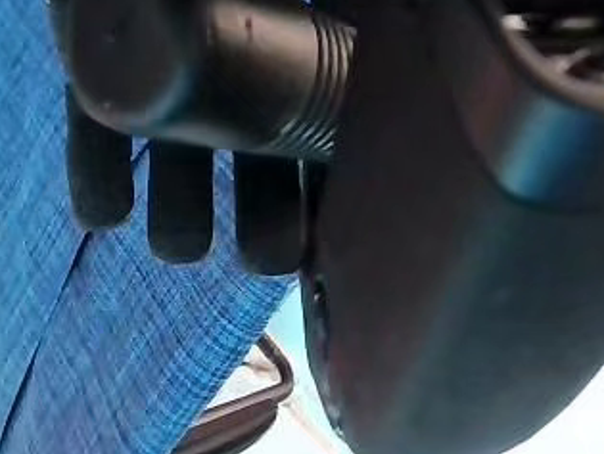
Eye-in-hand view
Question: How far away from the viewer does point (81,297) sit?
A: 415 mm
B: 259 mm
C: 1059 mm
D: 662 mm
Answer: B

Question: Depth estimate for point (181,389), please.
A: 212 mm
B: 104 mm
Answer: A

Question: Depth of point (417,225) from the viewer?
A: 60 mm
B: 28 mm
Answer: A

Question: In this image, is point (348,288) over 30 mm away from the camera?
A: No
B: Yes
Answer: B

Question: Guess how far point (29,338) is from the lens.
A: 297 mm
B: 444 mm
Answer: A

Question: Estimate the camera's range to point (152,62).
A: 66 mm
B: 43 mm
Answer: A

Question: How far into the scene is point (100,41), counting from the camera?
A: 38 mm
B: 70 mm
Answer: B

